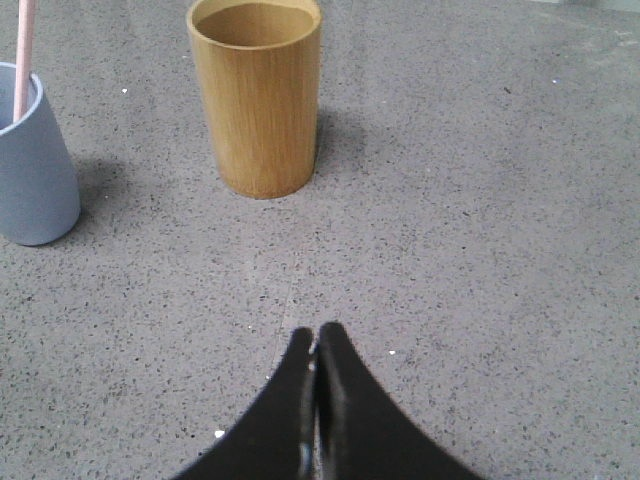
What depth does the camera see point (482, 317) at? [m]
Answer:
0.325 m.
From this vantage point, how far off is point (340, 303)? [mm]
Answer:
328 mm.
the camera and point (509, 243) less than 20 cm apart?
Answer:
Nope.
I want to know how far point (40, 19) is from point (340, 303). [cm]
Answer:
46.2 cm.
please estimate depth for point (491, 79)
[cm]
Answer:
49.5 cm.
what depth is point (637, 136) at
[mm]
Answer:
447 mm.
